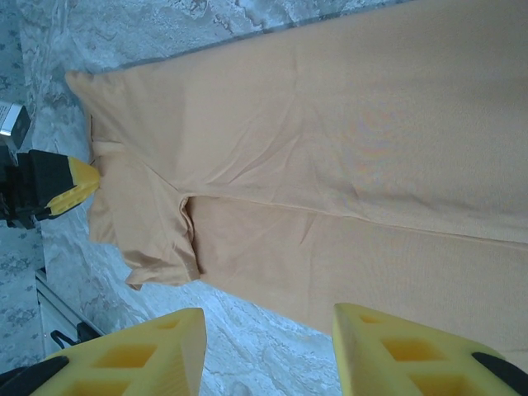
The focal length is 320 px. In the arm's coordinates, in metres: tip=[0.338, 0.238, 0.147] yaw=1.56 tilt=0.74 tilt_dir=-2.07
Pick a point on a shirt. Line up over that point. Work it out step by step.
Shirt: pixel (330, 165)
Spot straight below the gripper: (401, 234)
Offset right in the image ≈ -0.046 m
Offset up in the image ≈ 0.042 m
Image right, in the arm's axes = (cos(yaw), sin(yaw)) = (cos(1.56), sin(1.56)) = (0.011, 1.000)
Image up, in the arm's axes = (-sin(yaw), cos(yaw)) = (-1.000, 0.011)
Move = offset right * image right + offset up * image up = -0.046 * (0.011, 1.000) + 0.042 * (-1.000, 0.011) = (-0.043, -0.046) m
New position = tip + move = (0.338, 0.238) + (-0.043, -0.046) = (0.295, 0.192) m
Length of the move = sqrt((-0.043)^2 + (-0.046)^2) = 0.063 m
Lined up before the move (within 0.02 m)? 0.063 >= 0.02, so no
